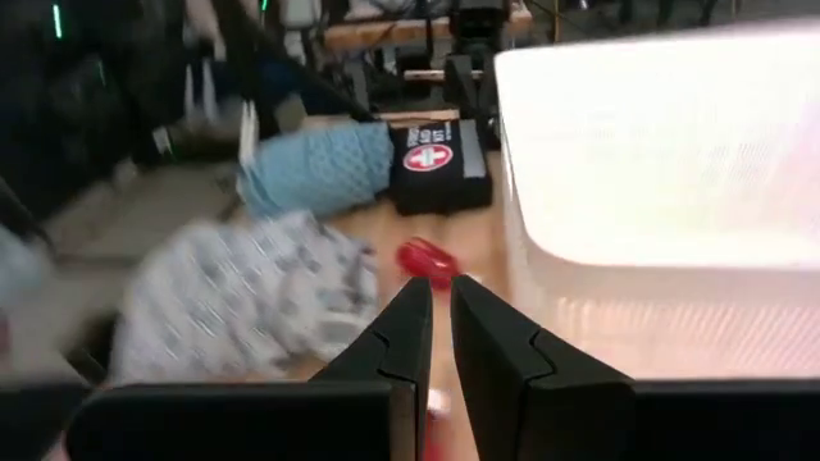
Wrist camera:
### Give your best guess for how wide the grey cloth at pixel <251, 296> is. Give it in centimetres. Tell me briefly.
Just about 13.8 centimeters.

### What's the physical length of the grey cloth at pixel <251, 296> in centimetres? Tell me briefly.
It comes to about 23.1 centimeters.

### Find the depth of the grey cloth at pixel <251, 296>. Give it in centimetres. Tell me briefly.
It's 35.0 centimeters away.

